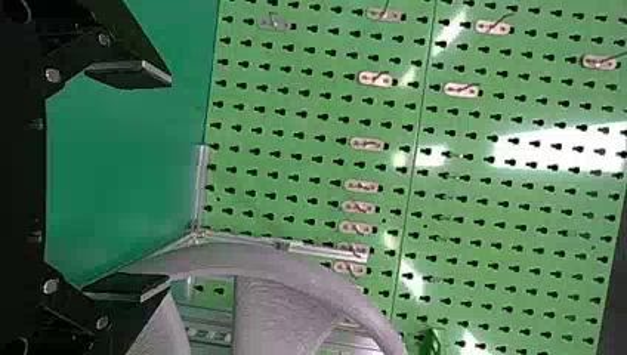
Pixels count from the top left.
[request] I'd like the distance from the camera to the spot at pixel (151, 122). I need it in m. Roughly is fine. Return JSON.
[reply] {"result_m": 0.55}
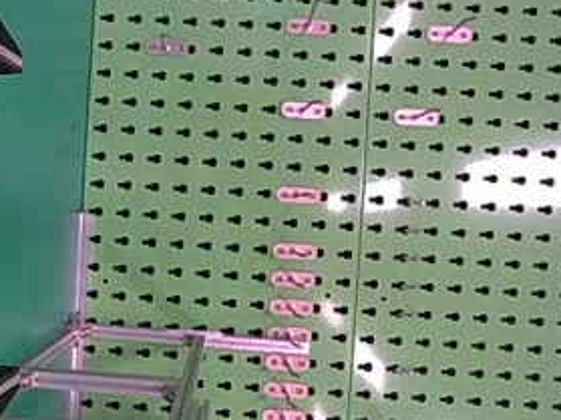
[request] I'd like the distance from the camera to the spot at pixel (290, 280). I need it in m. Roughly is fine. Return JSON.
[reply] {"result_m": 0.81}
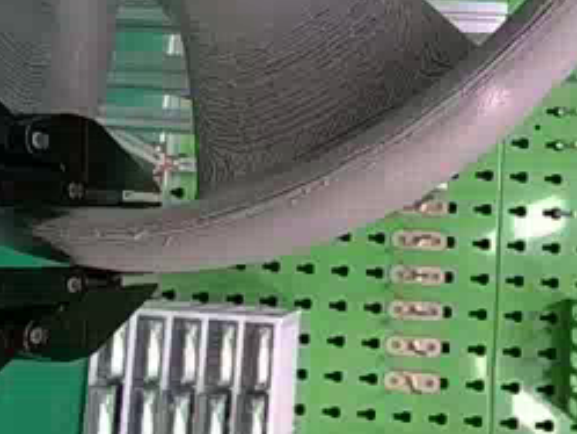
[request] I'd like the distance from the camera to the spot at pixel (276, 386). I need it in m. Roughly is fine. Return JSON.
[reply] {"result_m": 0.54}
